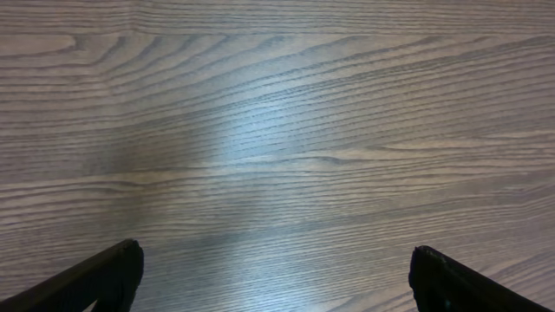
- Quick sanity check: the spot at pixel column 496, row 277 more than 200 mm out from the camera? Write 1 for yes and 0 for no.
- 1
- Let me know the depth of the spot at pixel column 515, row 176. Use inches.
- ~14.0 in
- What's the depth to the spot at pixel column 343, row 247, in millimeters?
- ~305 mm
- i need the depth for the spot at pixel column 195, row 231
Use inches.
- ~10.6 in
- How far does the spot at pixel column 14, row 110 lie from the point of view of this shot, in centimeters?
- ~23.2 cm
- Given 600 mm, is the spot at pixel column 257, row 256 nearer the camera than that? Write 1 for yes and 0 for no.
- 1
